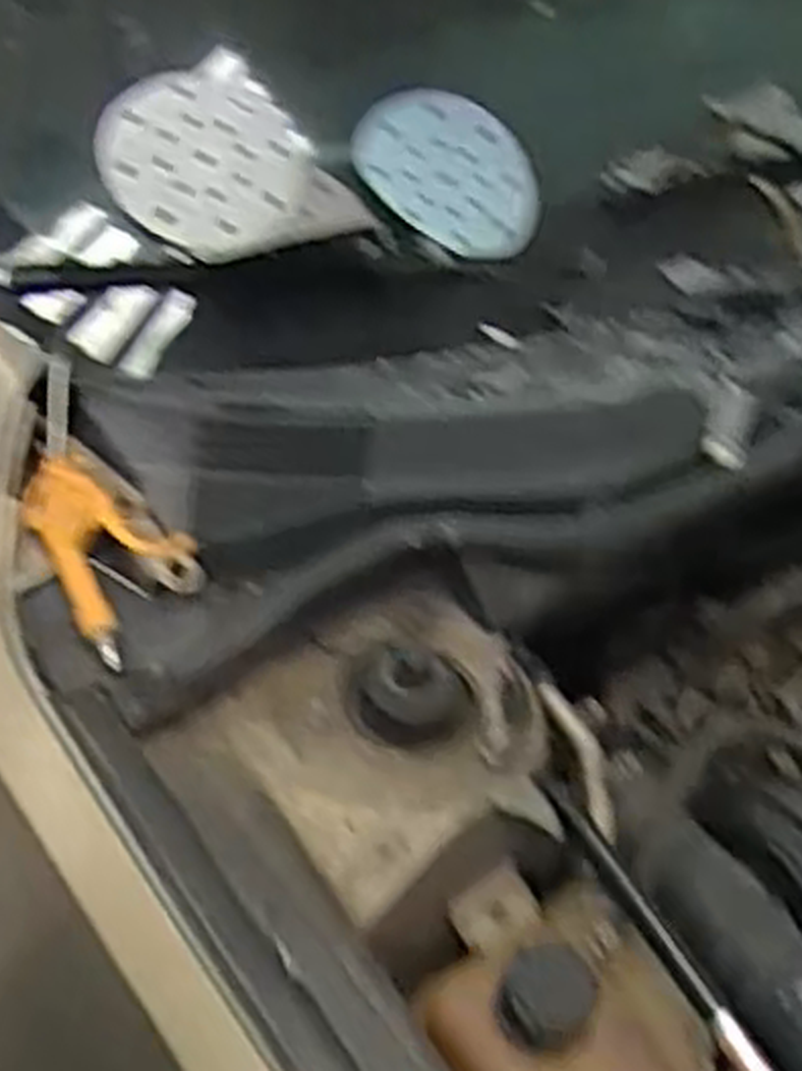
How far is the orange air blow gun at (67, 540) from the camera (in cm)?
77.7
